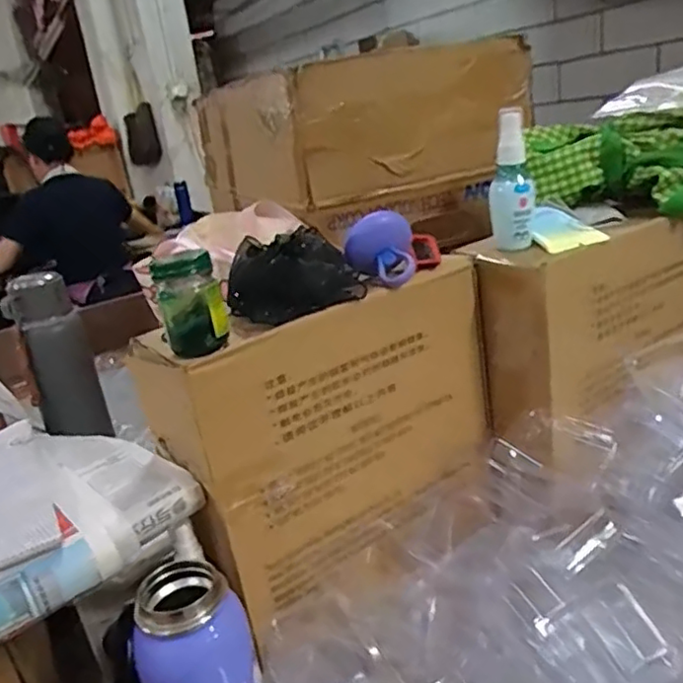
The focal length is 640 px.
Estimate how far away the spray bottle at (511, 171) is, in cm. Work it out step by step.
Edges: (512, 107), (511, 251)
Actual size ~ 12.6 cm
Size in pixels = sqrt((512 - 511)**2 + (251 - 107)**2) = 144 px
Depth = focal length * actual size / size in pixels = 640 * 12.6 / 144 = 56.0 cm
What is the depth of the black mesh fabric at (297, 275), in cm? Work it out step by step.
Edges: (227, 287), (367, 287)
Actual size ~ 10.8 cm
Size in pixels = 367 - 227 = 140 px
Depth = focal length * actual size / size in pixels = 640 * 10.8 / 140 = 49.4 cm
